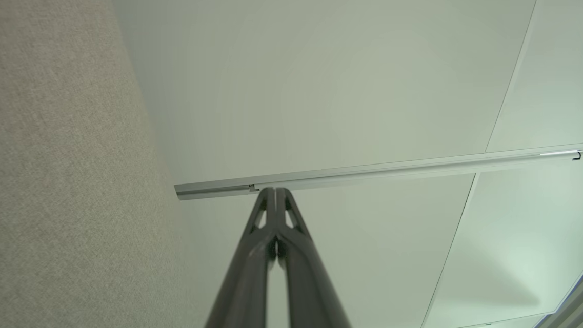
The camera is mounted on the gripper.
The spot at (162,79) appears at a camera distance of 62 cm.
Between the spot at (364,181) and the spot at (339,262), the greater distance from the camera belongs to the spot at (339,262).
Of the spot at (142,244) and the spot at (30,104), the shallower in depth is the spot at (30,104).
In camera coordinates, the spot at (297,138) has a depth of 75 cm.
The distance between the lens and the spot at (120,5) is 54 cm.
